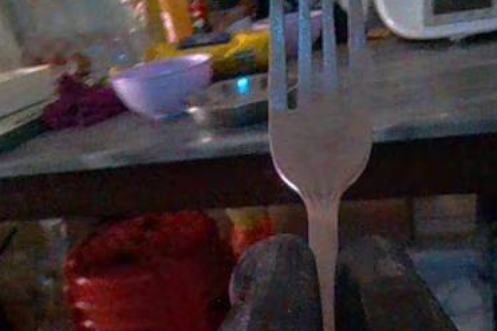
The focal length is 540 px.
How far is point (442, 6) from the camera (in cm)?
83.3
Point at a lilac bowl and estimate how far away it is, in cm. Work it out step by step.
Position in the image: (156, 89)
Edge pixels: (120, 97), (210, 78)
Size in pixels = √((210 − 120)² + (97 − 78)²) = 92 px
Actual size ≈ 12.2 cm
Distance from the camera = focal length × actual size / size in pixels = 540 × 12.2 / 92 = 71.6 cm
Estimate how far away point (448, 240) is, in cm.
109.5
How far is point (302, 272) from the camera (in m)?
0.082
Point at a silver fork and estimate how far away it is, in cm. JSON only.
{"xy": [319, 138], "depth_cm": 11.7}
